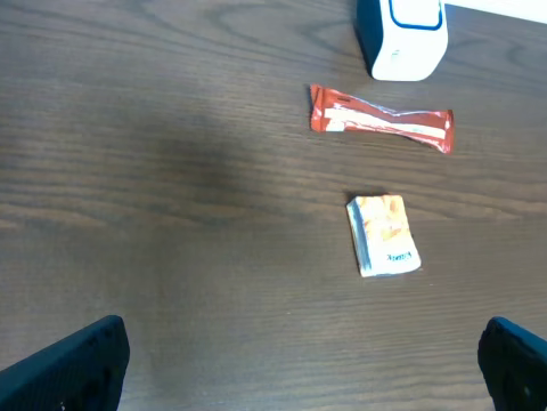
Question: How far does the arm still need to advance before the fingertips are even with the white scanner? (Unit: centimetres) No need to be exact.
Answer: approx. 38 centimeters

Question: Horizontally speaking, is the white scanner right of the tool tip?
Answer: yes

